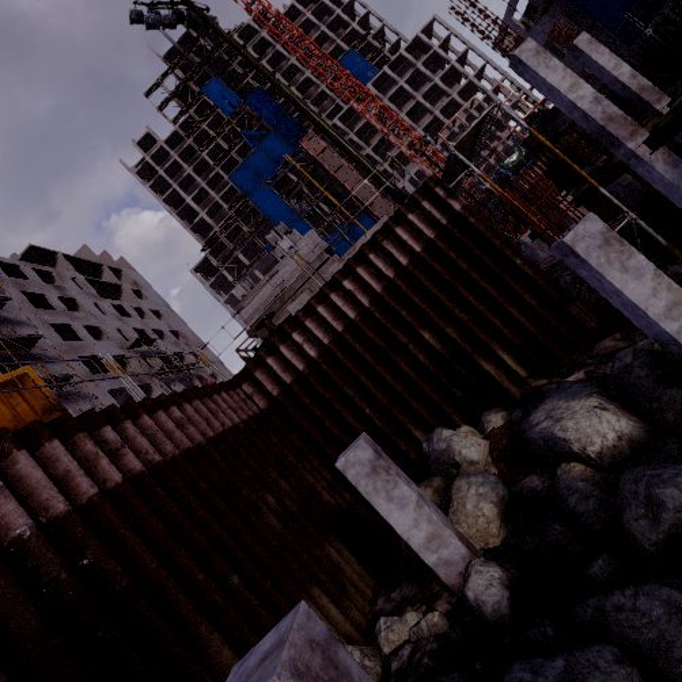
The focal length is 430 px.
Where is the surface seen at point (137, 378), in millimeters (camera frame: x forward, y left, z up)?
(41943, 19546, -3471)

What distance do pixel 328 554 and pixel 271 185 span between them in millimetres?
75258

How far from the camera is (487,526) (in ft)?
24.3

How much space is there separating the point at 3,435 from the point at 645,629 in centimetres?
722

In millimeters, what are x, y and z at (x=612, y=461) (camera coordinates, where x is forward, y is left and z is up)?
(7134, -4344, -1902)

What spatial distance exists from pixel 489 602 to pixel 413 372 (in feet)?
20.4

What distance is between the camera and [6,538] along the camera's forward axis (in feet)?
14.2

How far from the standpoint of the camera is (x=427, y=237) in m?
11.5

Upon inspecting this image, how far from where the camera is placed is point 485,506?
7.43m

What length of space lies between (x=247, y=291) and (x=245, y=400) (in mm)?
5006

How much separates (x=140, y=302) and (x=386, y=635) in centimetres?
5788

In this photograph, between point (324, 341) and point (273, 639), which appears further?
point (324, 341)

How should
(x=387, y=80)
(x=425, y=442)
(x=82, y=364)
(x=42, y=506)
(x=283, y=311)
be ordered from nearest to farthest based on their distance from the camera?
(x=42, y=506), (x=425, y=442), (x=283, y=311), (x=82, y=364), (x=387, y=80)

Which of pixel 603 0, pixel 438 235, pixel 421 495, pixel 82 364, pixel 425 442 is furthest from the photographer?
pixel 82 364

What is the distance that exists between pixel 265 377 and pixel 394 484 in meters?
6.03

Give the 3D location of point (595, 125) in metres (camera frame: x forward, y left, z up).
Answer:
(11.44, -6.85, 5.82)

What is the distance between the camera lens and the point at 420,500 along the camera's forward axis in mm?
6911

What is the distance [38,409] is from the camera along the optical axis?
7.28 meters

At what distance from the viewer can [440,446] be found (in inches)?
380

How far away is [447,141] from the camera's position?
6612 centimetres

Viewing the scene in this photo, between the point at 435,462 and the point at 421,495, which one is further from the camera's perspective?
the point at 435,462

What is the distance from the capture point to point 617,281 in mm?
6551

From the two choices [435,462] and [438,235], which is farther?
[438,235]
